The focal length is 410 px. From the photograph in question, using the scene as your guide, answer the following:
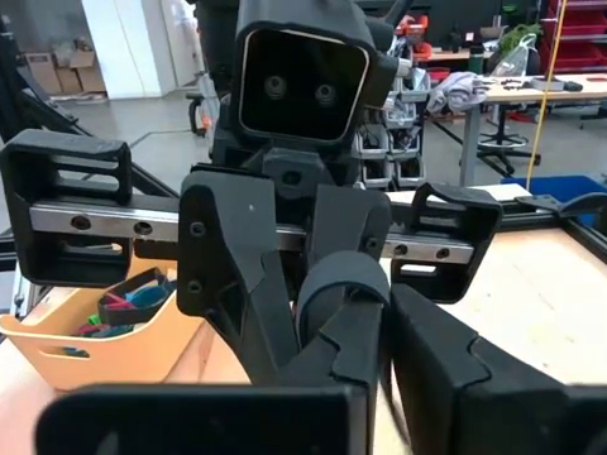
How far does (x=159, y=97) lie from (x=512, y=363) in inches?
237.80

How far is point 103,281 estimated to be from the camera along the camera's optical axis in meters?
0.160

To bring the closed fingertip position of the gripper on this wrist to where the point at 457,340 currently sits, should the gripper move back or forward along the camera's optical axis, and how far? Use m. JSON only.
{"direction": "back", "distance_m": 0.037}

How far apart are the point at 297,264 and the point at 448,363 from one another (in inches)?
3.85

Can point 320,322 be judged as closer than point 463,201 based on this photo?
Yes

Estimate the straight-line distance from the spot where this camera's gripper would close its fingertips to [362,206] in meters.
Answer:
0.045

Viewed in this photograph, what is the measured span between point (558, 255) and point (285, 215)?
1.621ft

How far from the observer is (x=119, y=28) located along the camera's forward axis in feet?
16.586

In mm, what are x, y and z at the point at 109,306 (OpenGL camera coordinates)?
(-183, -75, -406)

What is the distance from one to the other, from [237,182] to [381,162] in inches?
81.72

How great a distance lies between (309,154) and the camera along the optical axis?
166mm

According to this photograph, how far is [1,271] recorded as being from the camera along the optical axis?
23.61 inches

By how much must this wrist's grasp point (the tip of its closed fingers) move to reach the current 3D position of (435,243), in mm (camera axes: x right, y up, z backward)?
(35, 13, -61)

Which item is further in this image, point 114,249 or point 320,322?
point 114,249

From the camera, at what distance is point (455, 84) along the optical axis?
6.428 ft

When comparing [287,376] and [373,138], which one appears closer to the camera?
[287,376]

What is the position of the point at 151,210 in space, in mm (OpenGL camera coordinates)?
(-55, 6, -154)

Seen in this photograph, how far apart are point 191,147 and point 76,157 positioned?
379.2 centimetres

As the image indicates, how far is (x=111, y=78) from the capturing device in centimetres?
532.9

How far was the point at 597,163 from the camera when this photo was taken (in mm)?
2869

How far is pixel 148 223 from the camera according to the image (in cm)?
15.4

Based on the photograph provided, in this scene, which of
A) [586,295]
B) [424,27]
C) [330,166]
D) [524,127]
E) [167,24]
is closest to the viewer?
[330,166]

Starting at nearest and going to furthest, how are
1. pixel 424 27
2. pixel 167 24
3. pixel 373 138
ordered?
pixel 424 27 < pixel 373 138 < pixel 167 24

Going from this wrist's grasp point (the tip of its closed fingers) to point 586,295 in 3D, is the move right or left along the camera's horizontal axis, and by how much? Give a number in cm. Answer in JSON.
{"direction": "right", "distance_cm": 30.2}

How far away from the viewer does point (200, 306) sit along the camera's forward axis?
15.5 centimetres

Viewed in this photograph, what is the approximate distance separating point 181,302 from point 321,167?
73mm

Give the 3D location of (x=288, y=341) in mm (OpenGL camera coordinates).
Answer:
(-3, -29, -106)
